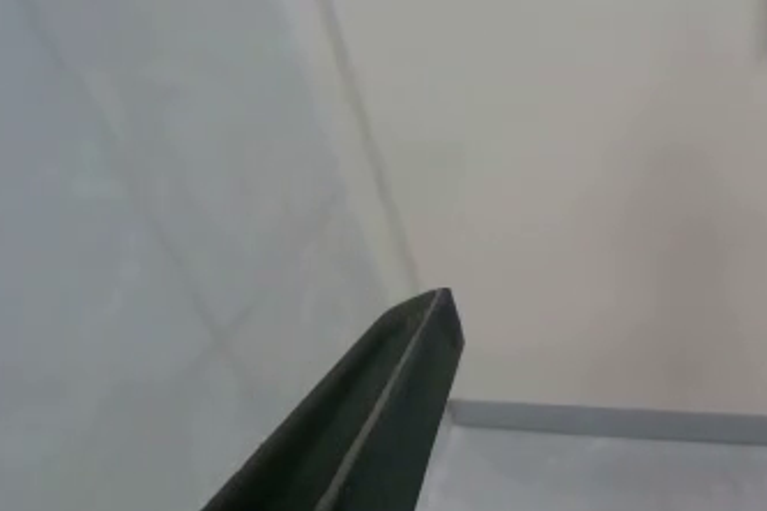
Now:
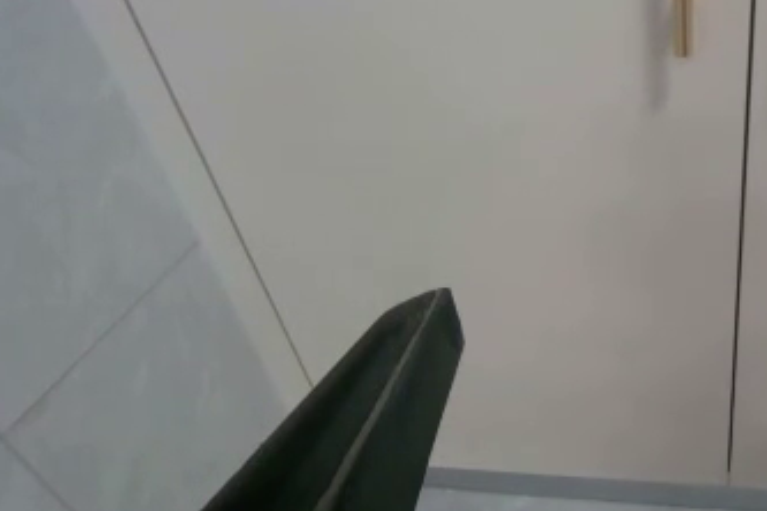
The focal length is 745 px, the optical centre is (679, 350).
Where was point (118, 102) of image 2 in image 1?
[290, 56]
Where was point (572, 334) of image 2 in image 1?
[673, 268]
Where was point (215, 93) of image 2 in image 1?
[376, 46]
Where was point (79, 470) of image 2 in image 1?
[258, 377]
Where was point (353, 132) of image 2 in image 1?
[496, 80]
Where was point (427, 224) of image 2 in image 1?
[552, 165]
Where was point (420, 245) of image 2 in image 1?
[544, 184]
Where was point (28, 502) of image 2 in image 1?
[225, 399]
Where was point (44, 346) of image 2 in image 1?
[237, 264]
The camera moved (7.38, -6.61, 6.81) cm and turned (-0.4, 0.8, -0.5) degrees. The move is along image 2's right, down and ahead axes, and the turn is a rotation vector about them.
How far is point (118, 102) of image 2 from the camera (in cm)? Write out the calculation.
Same point in image 1: (290, 56)
Lens distortion: too large to triangulate
Depth by eye ≈ 49.9 cm
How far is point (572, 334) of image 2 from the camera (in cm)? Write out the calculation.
Same point in image 1: (673, 268)
Lens distortion: small
Without the rotation = (673, 268) rotated by (0.4, -0.8, 0.5) degrees = (663, 263)
Shift in x = 663 − 572 = 91 px
Pixels from centre = 663 − 679 = -16 px
Depth = (focal length × move right − pixels from centre × move ahead) / shift = (745 × 7.38 − (-16) × 6.81) / 91 = (5498.1 − (-108.96)) / 91 = 5607.06 / 91 = 61.6 cm
